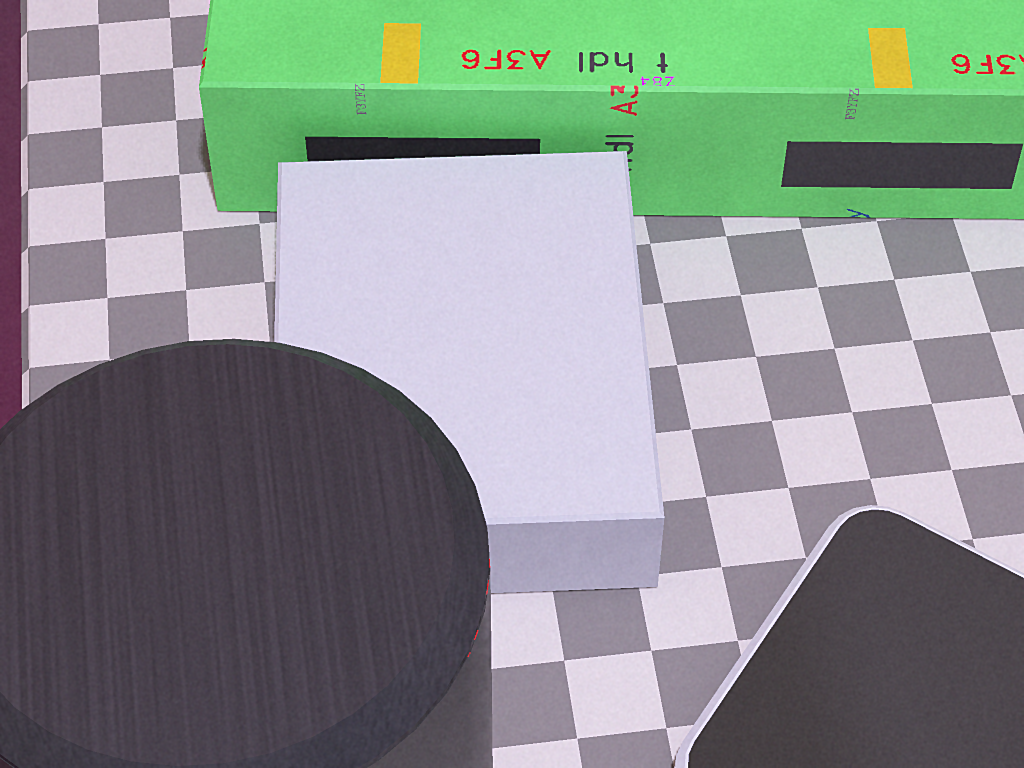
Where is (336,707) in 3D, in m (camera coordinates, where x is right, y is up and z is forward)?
(-0.019, -0.036, 0.252)

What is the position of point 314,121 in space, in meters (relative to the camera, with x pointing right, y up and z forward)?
(-0.038, 0.050, 0.436)

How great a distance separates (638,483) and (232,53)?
117 millimetres

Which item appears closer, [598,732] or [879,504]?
[598,732]

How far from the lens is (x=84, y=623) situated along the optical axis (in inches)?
10.17

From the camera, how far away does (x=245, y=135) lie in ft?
1.44

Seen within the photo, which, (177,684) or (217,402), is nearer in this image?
(177,684)

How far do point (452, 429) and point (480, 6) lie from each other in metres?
0.09

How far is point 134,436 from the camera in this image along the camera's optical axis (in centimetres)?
27.4

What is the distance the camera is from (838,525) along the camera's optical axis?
1.322 feet

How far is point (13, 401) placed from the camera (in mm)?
1393

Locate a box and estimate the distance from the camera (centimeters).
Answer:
(495,339), 40.8 centimeters

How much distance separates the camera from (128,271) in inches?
17.65

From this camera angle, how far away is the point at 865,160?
44.3 cm

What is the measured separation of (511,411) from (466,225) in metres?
0.04

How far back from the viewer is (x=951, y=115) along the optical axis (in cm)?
43.2

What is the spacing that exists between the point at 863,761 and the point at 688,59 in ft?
0.45

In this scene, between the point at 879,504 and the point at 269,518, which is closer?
the point at 269,518
